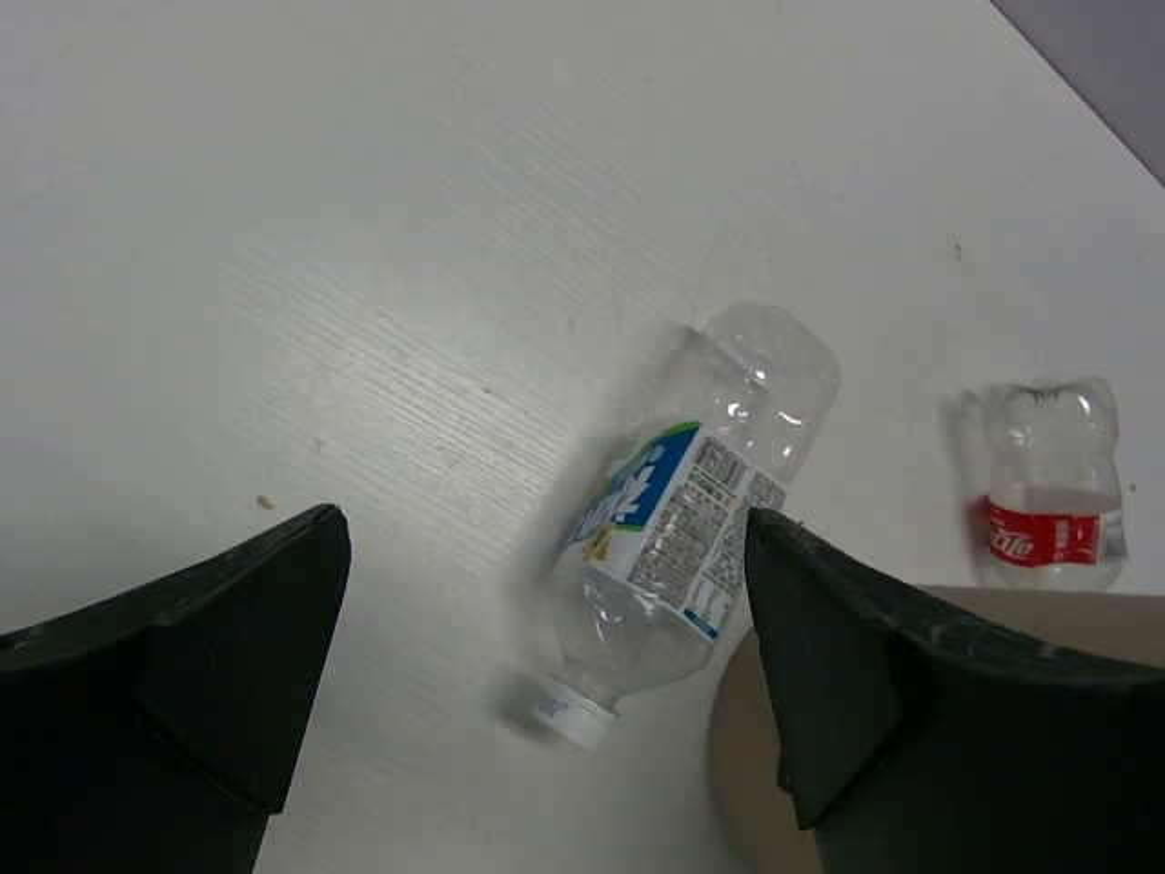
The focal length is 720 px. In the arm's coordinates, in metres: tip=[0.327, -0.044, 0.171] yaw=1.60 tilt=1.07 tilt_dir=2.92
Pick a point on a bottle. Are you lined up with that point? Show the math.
Bottle: at (648, 572)
Where the gripper would land if lowered straight down: (400, 532)
Offset right in the picture ≈ 0.080 m
Offset up in the picture ≈ -0.015 m
Picture right, in the arm's axes = (cos(yaw), sin(yaw)) = (cos(1.60), sin(1.60)) = (-0.029, 1.000)
Picture up, in the arm's axes = (-sin(yaw), cos(yaw)) = (-1.000, -0.029)
Move = offset right × picture right + offset up × picture up = 0.080 × (-0.029, 1.000) + (-0.015) × (-1.000, -0.029) = (0.013, 0.080) m
New position = tip + move = (0.327, -0.044) + (0.013, 0.080) = (0.340, 0.036) m
Length of the move = √(0.013² + 0.080²) = 0.081 m
Lined up (within 0.02 m)? 0.081 ≥ 0.02, so no
